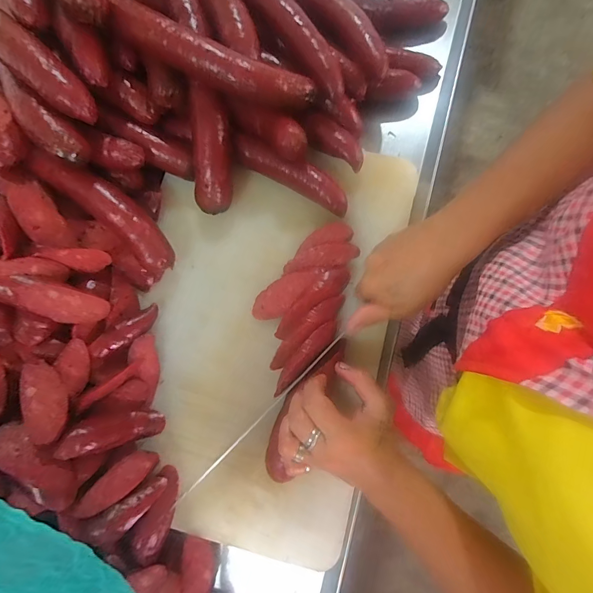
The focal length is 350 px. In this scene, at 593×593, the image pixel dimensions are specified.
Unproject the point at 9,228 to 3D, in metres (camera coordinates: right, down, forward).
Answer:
(-0.252, -0.062, 0.336)

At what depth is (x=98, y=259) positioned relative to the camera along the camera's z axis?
0.361 metres

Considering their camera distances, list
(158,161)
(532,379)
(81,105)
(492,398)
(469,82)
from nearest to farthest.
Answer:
(532,379), (492,398), (81,105), (158,161), (469,82)

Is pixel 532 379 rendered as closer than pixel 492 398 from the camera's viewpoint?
Yes

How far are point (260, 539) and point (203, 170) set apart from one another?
37.2 centimetres

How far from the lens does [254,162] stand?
0.391 meters

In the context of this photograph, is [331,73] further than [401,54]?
No

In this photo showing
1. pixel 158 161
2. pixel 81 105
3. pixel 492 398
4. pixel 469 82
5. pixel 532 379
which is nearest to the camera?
pixel 532 379

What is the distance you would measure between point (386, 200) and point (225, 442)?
313 mm

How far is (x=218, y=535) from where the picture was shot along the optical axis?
36.9 centimetres

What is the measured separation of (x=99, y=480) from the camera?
1.191 feet

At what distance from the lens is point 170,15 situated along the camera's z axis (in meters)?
0.373

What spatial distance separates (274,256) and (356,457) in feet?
0.712

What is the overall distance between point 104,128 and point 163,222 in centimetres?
11.2

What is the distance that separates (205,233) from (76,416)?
216 mm

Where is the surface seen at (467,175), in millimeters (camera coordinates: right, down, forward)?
(662, -469, 1277)

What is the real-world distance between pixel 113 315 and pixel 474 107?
150.9cm

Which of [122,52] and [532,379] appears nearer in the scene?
[532,379]

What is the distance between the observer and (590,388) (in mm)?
169

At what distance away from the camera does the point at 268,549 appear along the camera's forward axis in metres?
0.361

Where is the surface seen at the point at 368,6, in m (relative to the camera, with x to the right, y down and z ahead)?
(0.094, -0.373, 0.426)

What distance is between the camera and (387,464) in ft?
0.992

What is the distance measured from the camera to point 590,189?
0.654 feet
